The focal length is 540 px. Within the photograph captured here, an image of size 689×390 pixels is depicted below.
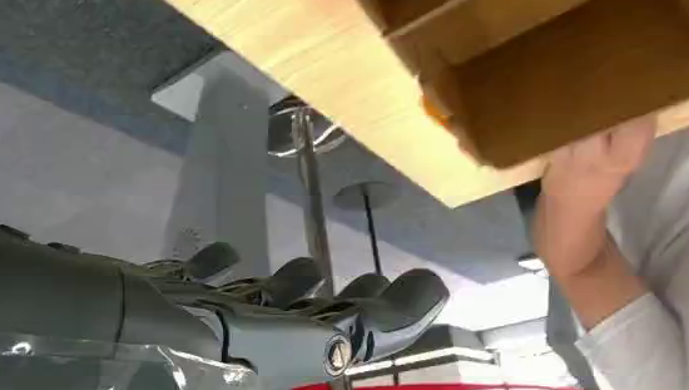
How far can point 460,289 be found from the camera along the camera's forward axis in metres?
4.46

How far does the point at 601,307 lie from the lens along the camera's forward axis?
2.434ft

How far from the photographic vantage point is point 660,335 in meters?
0.72

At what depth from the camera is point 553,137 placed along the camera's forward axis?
248mm

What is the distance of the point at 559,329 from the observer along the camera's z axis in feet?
11.82

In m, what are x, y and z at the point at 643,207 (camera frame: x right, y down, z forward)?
(0.424, 0.016, 0.826)

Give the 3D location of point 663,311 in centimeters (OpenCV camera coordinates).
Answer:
(39.5, 14.4, 73.2)

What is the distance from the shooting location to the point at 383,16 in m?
0.22

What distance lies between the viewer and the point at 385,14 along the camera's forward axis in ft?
0.73

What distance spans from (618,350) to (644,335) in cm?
3.6

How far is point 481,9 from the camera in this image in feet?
0.86

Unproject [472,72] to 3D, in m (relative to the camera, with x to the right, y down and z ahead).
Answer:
(0.064, -0.063, 0.280)

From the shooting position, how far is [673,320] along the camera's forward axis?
0.73 meters
